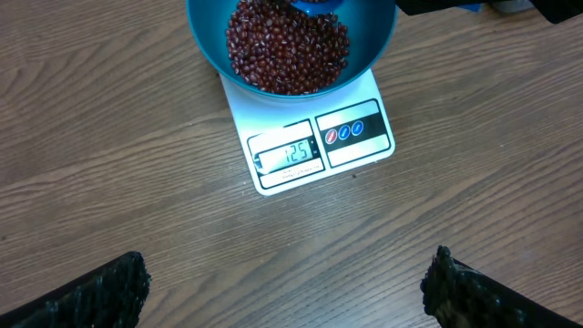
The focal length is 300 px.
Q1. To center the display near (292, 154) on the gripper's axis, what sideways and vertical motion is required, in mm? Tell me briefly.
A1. Move 1 millimeter to the right and 51 millimeters down.

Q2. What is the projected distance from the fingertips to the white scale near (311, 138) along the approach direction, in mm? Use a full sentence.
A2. The along-axis distance from the fingertips to the white scale near (311, 138) works out to 214 millimeters.

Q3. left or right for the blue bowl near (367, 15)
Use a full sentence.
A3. The side of the gripper that the blue bowl near (367, 15) is on is the right.

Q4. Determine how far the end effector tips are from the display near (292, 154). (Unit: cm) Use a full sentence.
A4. From the fingertips, the distance to the display near (292, 154) comes to 21.2 centimeters.

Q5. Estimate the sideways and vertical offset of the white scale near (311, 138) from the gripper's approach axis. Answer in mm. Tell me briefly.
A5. Go 19 millimeters to the right and 36 millimeters down.

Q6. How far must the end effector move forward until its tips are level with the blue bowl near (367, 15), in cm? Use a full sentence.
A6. Measured along the approach axis, the fingertips are short of the blue bowl near (367, 15) by 24.0 centimeters.

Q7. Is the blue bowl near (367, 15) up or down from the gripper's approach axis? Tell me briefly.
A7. Move the gripper up.

